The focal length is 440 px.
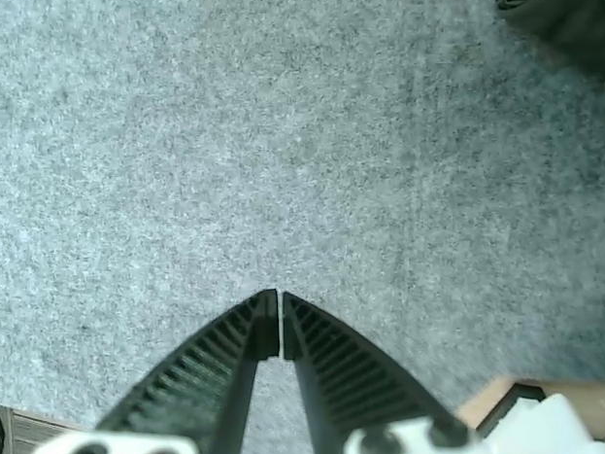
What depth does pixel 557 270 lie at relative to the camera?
0.223m

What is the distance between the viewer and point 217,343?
10.6 cm

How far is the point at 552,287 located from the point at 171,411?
0.207 metres

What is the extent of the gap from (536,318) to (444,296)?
0.046 meters

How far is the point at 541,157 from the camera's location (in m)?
0.219

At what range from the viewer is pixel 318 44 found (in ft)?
0.796

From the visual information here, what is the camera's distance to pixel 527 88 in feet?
0.711

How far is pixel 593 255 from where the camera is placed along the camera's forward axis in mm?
218

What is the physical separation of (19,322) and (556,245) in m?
0.365

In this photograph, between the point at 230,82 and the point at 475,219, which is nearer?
the point at 475,219

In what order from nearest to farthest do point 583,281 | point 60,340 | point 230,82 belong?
point 583,281, point 230,82, point 60,340

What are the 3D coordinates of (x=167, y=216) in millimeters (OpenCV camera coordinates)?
(-88, -7, 285)

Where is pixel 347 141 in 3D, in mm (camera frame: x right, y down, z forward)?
(25, -48, 245)

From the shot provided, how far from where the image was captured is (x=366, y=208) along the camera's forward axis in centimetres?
24.6

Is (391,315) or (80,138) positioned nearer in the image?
(391,315)

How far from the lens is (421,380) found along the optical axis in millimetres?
249

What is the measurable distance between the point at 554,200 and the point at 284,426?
205 mm
